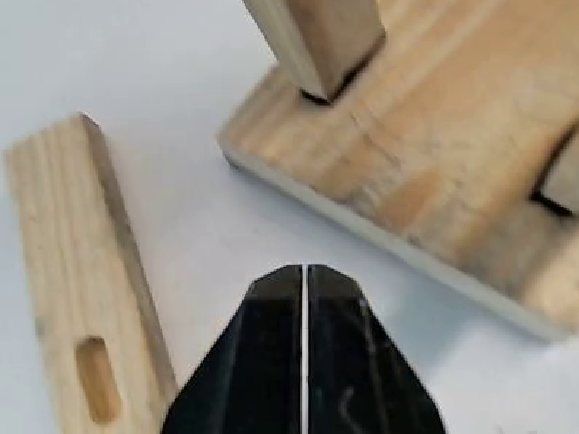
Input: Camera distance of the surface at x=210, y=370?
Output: around 2.6 inches
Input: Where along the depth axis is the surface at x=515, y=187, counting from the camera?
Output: around 5.6 inches
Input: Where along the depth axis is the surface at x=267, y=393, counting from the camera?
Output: around 2.4 inches
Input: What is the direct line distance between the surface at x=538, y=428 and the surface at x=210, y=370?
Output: around 5.3 inches
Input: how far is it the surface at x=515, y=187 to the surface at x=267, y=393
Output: around 4.6 inches
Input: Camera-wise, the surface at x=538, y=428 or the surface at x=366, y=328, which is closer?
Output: the surface at x=366, y=328
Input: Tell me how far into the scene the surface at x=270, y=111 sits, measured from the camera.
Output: around 7.0 inches
